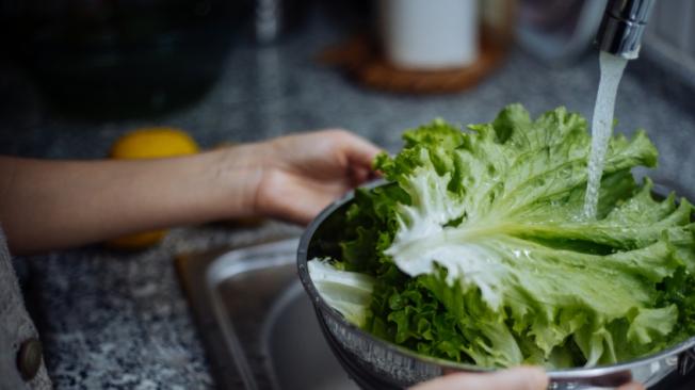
* **3D dist the woven round trivet at pixel 408,79 to pixel 156,98:** 0.28 m
* **pixel 156,98 observed depth:** 1.26 m
* **the woven round trivet at pixel 408,79 depth beyond pixel 294,151:** 0.36 m
